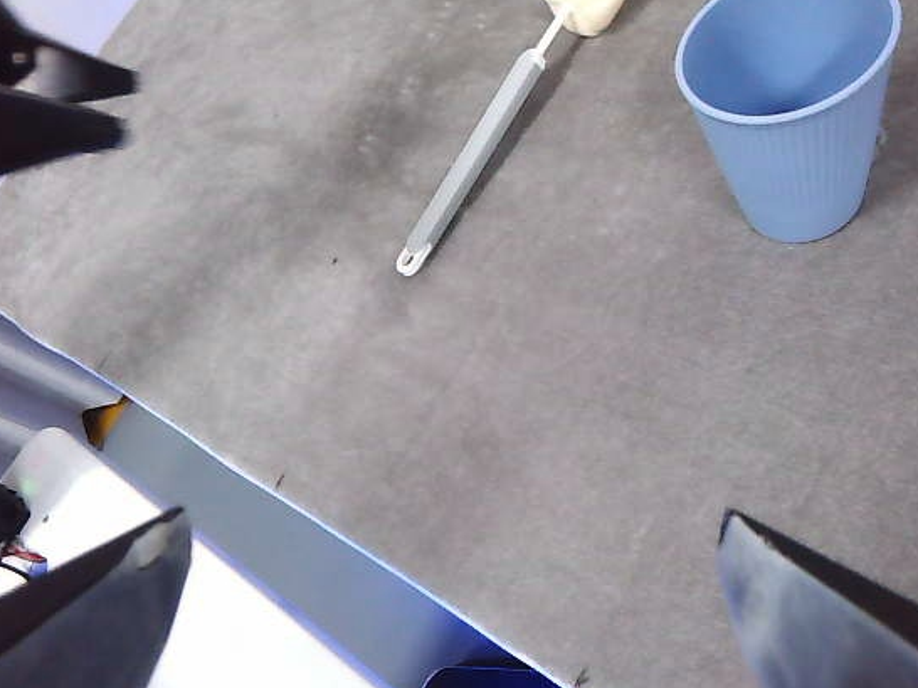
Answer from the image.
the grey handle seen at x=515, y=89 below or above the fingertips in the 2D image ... Above
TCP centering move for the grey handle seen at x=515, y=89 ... Right 37 mm; up 70 mm
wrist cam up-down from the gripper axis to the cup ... Up 84 mm
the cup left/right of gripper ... Right
